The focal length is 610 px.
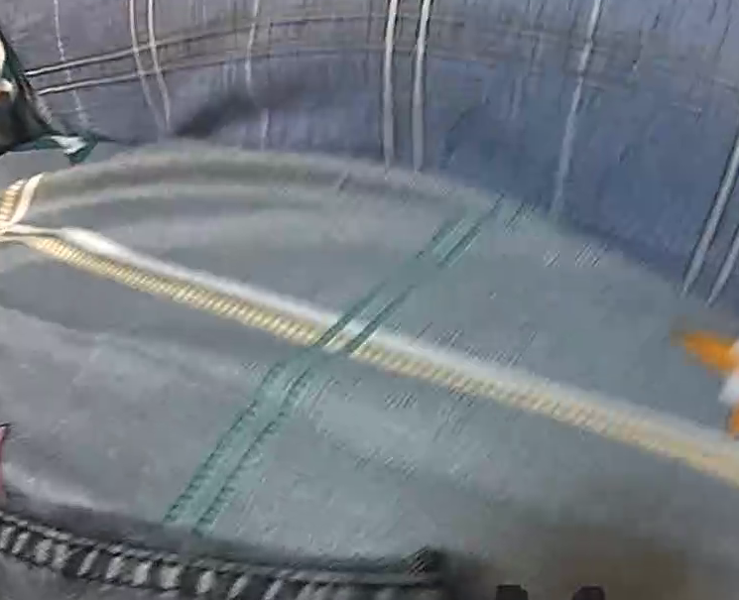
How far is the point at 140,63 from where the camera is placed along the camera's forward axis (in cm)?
32.1

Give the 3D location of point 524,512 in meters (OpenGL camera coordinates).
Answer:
(0.045, -0.063, -0.170)

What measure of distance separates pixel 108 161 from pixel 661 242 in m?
0.285

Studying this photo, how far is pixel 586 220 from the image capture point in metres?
0.274

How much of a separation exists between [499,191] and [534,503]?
16.2cm

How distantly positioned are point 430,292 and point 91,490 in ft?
0.476

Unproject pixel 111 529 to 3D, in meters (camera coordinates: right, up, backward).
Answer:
(-0.079, -0.061, -0.160)

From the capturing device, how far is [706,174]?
234mm

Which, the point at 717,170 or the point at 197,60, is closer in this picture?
the point at 717,170

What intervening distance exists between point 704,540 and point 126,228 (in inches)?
10.68

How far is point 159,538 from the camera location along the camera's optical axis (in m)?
0.160

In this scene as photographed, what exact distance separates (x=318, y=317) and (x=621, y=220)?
146 mm

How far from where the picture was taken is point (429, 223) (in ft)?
0.891

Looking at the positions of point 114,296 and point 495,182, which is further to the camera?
point 495,182

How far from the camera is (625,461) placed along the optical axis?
0.604 feet

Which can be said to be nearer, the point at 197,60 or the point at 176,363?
the point at 176,363

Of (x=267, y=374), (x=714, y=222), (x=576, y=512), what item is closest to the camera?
(x=576, y=512)

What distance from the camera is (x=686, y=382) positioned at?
0.216 meters

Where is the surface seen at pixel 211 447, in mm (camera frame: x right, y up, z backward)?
(-51, -44, -186)

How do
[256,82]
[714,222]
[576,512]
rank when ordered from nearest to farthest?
1. [576,512]
2. [714,222]
3. [256,82]

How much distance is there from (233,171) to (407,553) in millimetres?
207

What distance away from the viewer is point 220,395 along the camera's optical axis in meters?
0.201

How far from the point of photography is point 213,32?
0.963 feet
